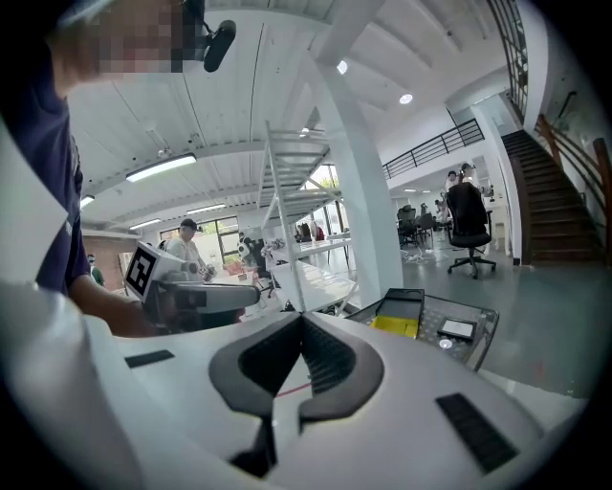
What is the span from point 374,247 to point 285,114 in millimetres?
2060

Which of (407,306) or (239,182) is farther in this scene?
(239,182)

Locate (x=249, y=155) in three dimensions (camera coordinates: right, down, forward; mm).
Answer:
(-1074, -1667, 2458)

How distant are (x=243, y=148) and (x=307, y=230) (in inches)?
165.88

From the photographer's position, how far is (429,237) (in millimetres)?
3555

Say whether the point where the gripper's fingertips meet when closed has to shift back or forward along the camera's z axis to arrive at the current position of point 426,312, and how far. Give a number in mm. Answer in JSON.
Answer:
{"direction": "forward", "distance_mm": 457}

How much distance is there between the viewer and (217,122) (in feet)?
4.797

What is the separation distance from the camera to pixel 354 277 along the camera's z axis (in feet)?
8.944

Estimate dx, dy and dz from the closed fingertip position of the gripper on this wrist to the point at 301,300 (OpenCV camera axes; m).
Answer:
(-0.013, 0.329, 0.805)

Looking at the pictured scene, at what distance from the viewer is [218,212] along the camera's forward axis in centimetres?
442.5

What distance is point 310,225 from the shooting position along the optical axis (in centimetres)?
597.9

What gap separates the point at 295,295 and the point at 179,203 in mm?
4267

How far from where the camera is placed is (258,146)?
2115 millimetres

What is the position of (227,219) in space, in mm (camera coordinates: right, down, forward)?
(-2621, -750, 4525)

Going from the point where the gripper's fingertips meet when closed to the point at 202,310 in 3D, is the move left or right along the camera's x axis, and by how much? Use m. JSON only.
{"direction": "left", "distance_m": 0.115}

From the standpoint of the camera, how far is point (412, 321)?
49.5cm

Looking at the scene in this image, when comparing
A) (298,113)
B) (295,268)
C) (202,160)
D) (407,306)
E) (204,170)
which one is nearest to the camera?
(407,306)

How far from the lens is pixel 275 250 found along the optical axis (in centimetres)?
187.0

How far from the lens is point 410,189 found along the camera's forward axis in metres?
5.213

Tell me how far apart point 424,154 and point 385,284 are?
6.099 meters

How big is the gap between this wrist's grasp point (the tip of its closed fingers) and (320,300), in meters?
1.074

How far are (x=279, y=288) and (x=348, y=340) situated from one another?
3013 mm

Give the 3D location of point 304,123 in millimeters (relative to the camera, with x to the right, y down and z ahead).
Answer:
(-3, -1579, 1627)

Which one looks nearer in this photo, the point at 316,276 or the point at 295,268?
the point at 295,268

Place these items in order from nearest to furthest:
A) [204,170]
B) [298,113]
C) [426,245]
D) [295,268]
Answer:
1. [295,268]
2. [298,113]
3. [204,170]
4. [426,245]

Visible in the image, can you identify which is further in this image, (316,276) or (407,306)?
(316,276)

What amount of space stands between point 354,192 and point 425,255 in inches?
106.36
